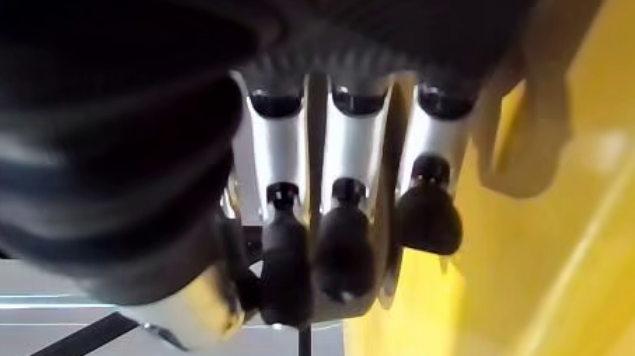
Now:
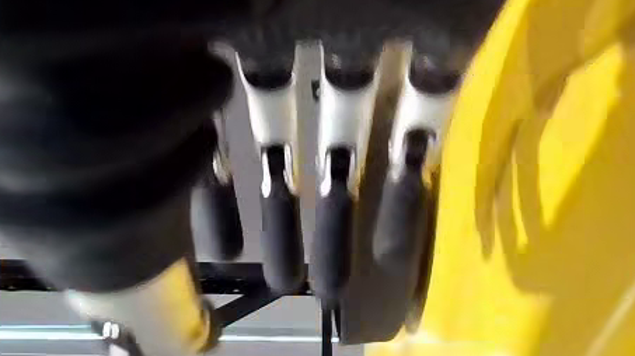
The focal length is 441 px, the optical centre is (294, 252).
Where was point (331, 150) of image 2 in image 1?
moved
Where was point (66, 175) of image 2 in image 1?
on the gripper
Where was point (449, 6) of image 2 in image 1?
on the gripper
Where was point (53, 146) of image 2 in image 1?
on the gripper
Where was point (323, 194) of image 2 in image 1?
moved
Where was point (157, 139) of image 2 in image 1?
on the gripper
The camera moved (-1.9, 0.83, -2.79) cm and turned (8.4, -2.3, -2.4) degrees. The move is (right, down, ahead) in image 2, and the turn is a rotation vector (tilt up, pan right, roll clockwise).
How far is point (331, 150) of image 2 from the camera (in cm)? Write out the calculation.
In image 1: it moved, so can't triangulate
Depth by eye ≈ 12.2 cm
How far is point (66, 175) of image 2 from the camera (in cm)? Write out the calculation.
In image 1: it moves with the camera, so can't triangulate
Depth by eye ≈ 6.7 cm
